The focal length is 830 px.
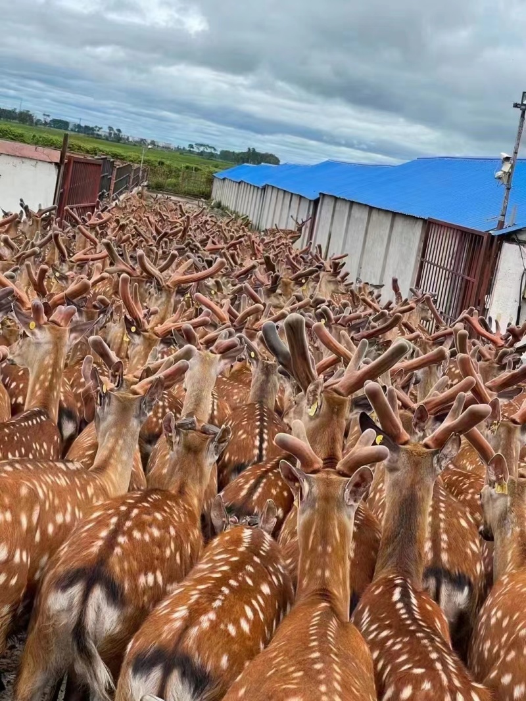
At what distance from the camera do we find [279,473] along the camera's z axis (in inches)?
177

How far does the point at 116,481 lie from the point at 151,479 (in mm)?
656

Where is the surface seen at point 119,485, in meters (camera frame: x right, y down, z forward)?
(-0.71, 0.67, 4.08)

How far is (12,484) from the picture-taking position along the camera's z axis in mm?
3311

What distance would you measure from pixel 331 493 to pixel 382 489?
140cm

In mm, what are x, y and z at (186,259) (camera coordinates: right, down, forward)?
(-1061, -1266, 11508)

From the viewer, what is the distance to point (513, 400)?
6949 mm

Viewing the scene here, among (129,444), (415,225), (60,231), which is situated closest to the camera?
(129,444)

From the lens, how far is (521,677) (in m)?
2.86

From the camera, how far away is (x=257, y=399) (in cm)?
616

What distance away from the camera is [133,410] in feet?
13.8

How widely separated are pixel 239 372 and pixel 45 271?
75.6 inches

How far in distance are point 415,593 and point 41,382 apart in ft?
8.89

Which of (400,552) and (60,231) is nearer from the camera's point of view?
(400,552)

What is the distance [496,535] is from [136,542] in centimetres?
164

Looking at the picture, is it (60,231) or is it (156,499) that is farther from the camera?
(60,231)

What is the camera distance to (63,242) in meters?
11.3

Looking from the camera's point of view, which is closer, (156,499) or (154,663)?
(154,663)

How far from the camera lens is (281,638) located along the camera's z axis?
264 centimetres

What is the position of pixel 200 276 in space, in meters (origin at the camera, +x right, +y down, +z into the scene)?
(-0.59, -0.70, 7.95)

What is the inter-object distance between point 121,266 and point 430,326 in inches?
186

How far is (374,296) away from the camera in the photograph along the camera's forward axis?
38.3 ft

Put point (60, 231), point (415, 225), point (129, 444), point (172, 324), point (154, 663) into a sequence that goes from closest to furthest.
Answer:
1. point (154, 663)
2. point (129, 444)
3. point (172, 324)
4. point (60, 231)
5. point (415, 225)
